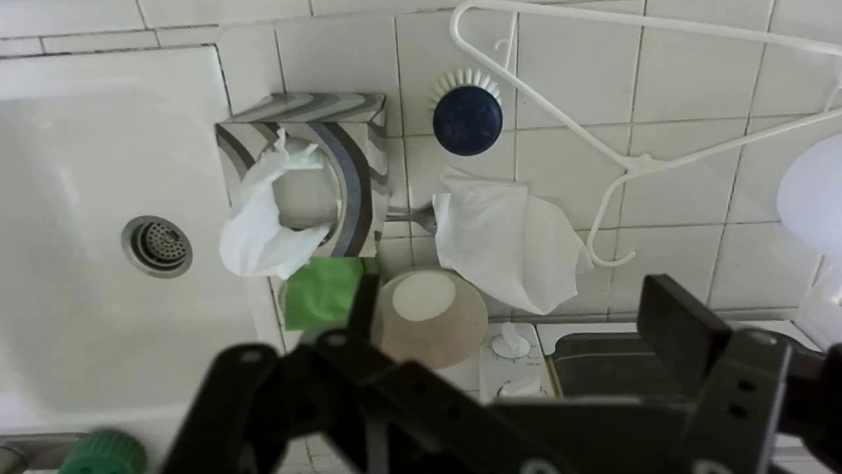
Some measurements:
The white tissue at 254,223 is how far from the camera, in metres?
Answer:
approximately 0.306 metres
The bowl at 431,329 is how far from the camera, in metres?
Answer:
approximately 0.554 metres
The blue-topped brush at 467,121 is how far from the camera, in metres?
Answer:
approximately 0.400 metres
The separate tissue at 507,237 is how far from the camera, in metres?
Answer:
approximately 0.519 metres
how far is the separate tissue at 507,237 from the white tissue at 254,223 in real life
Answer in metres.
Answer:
approximately 0.291 metres
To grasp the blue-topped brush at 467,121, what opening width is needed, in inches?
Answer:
approximately 2.3 inches
